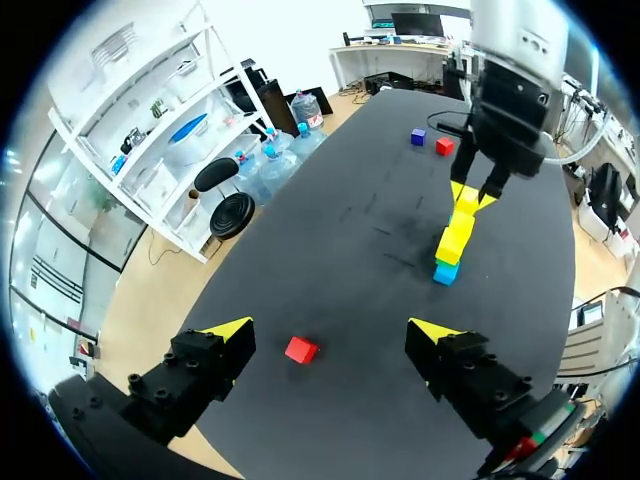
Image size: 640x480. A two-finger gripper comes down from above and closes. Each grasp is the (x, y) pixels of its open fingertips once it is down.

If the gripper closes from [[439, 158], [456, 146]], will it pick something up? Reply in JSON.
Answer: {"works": true}

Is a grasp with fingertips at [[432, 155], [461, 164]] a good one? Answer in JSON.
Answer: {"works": false, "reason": "misses"}

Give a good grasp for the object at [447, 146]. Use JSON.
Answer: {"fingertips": [[429, 147], [457, 156]]}

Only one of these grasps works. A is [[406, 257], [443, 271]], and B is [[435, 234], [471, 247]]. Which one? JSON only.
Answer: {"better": "B", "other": "slips"}

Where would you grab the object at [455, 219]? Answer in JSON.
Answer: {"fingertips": [[434, 236], [469, 253]]}

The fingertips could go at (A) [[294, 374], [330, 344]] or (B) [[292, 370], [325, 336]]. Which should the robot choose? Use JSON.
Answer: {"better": "B", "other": "slips"}

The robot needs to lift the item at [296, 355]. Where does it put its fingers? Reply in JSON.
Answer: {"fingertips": [[300, 330], [306, 369]]}

